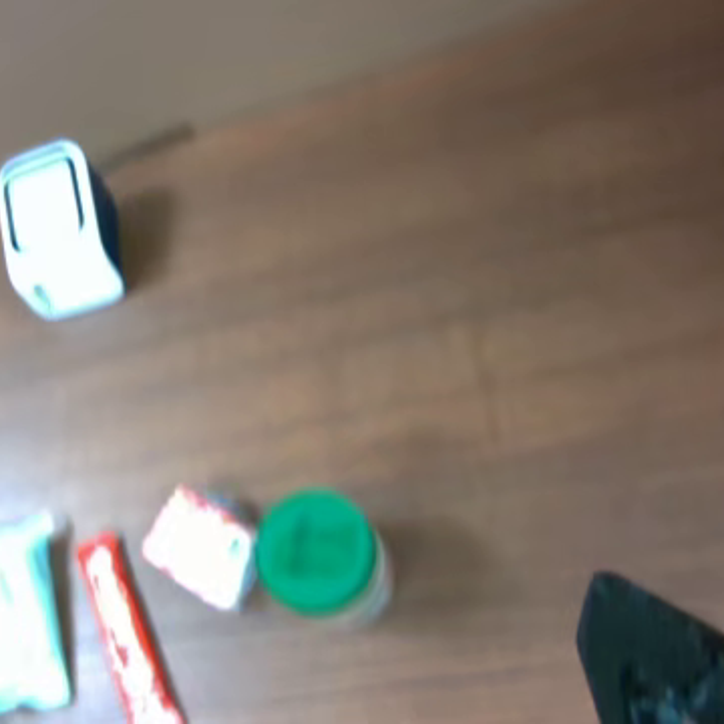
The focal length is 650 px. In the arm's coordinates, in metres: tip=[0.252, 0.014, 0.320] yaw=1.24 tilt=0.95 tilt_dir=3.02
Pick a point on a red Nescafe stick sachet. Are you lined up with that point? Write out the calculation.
Red Nescafe stick sachet: pixel (135, 660)
Going straight down, the gripper lands at: (429, 683)
Gap right in the image ~ -0.188 m
Gap up in the image ~ 0.014 m
Image right, in the arm's axes = (cos(yaw), sin(yaw)) = (cos(1.24), sin(1.24)) = (0.325, 0.946)
Image up, in the arm's axes = (-sin(yaw), cos(yaw)) = (-0.946, 0.325)
Move = gap right * image right + gap up * image up = -0.188 * (0.325, 0.946) + 0.014 * (-0.946, 0.325) = (-0.074, -0.173) m
Target = tip + move = (0.252, 0.014) + (-0.074, -0.173) = (0.178, -0.159) m
Distance to move = sqrt((-0.074)**2 + (-0.173)**2) = 0.188 m
Lined up (within 0.02 m)? 0.188 >= 0.02, so no
